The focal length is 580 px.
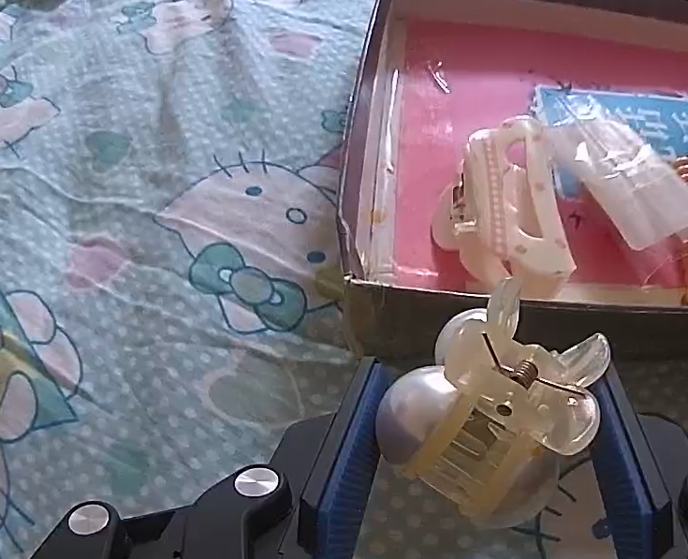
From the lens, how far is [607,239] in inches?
8.18

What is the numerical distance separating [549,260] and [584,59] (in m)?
0.178

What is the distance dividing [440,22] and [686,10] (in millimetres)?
155

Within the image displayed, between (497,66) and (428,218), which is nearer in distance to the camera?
(428,218)

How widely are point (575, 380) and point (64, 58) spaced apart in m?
0.340

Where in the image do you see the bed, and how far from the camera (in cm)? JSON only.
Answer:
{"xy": [44, 239], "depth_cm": 22.3}

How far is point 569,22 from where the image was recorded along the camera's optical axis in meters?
0.297

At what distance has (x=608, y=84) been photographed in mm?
271

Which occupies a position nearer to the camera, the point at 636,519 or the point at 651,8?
the point at 636,519

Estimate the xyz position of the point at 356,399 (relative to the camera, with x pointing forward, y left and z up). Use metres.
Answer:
(0.105, -0.002, -0.022)

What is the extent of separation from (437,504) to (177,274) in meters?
0.119

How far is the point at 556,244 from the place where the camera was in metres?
0.174

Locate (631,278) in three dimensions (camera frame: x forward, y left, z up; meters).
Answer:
(0.196, -0.106, -0.001)

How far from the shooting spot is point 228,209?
0.729 ft

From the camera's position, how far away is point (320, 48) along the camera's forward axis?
29.2 cm

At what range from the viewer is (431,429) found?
0.332 feet

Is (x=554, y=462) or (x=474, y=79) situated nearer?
(x=554, y=462)

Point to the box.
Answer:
(614, 328)

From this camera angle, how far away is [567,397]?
0.099m
